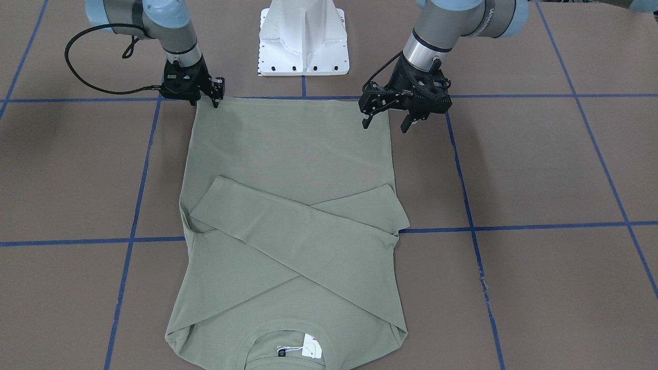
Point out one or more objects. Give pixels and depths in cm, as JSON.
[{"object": "olive green long-sleeve shirt", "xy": [292, 223], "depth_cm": 83.1}, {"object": "white paper hang tag", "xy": [311, 348], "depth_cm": 72.6}]
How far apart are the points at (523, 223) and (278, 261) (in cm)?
60.1
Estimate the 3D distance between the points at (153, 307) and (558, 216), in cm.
96.9
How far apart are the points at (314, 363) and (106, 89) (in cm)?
89.8
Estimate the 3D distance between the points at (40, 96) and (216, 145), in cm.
51.6
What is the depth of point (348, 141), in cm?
94.3
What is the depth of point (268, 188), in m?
0.875
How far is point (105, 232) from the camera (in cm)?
81.5
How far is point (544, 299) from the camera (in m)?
0.793
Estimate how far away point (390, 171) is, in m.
0.903
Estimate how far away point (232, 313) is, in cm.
74.1
